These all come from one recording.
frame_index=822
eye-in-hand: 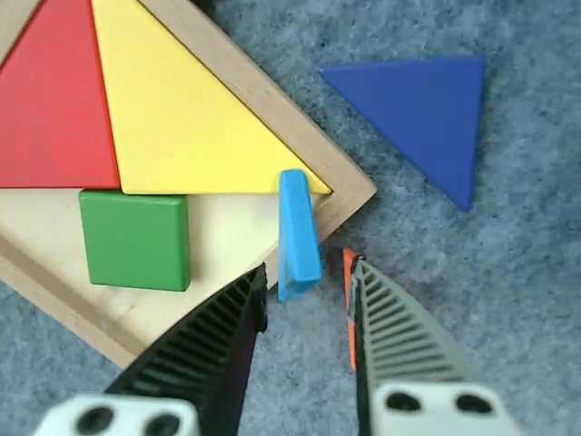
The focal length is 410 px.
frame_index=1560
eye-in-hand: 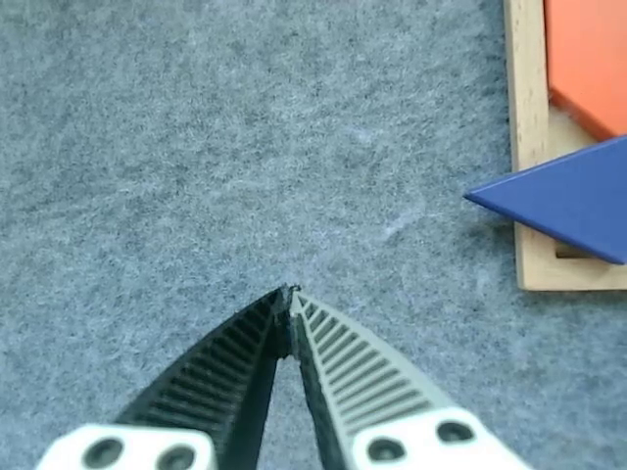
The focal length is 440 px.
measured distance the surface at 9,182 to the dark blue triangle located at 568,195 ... 21.0cm.
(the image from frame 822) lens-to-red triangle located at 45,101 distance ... 12.9cm.
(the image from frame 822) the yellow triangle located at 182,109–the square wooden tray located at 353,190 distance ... 5.9cm.
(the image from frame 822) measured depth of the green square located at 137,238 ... 14.3cm.
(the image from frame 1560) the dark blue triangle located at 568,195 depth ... 12.6cm.
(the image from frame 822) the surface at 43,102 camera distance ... 12.9cm.
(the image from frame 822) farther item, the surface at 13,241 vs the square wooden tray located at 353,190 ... The surface at 13,241.
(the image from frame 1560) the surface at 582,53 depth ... 13.3cm.
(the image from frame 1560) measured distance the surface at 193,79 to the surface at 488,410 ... 15.7cm.
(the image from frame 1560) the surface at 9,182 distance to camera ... 18.7cm.
